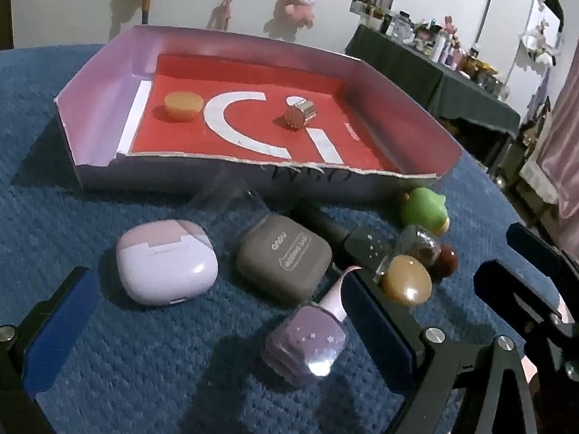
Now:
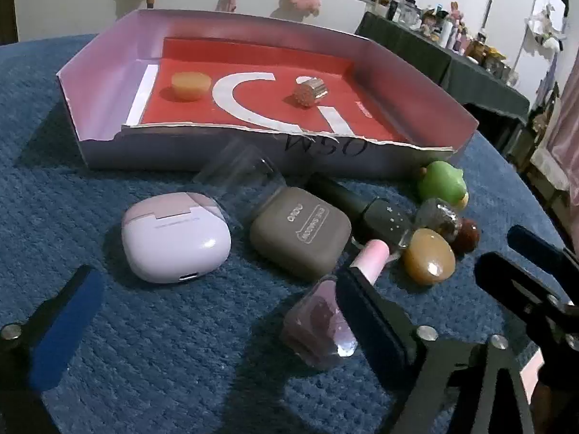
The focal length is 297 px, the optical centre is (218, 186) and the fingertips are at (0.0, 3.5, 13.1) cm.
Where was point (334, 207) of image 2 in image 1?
[316, 235]
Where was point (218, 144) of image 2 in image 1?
[208, 172]
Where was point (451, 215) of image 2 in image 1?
[430, 242]
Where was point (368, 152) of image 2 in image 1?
[352, 180]
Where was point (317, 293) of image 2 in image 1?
[296, 317]
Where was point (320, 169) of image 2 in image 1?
[305, 195]
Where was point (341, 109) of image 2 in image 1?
[329, 132]
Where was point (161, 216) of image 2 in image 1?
[154, 244]
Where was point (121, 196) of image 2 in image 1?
[114, 219]
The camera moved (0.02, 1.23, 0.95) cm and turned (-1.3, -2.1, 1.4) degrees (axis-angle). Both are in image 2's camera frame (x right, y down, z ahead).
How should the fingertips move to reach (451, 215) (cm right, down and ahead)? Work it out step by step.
Match in image 1: (430, 242)
Lens distortion: too large to triangulate
Estimated depth ~ 15.7 cm
Right of the camera ~ 16.1 cm
Down from the camera ~ 2.0 cm
Offset = (right, down, depth) - fingertips = (16.1, 2.0, 15.7) - (0.0, 3.5, 13.1) = (16.1, -1.5, 2.6) cm
Would closing now pinch that exact spot? no
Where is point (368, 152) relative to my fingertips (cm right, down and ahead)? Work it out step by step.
Match in image 1: (352, 180)
Lens distortion: too large to triangulate
Estimated depth ~ 18.5 cm
Right of the camera ~ 10.4 cm
Down from the camera ~ -2.4 cm
Offset = (right, down, depth) - fingertips = (10.4, -2.4, 18.5) - (0.0, 3.5, 13.1) = (10.4, -5.9, 5.4) cm
Would closing now pinch that exact spot? no
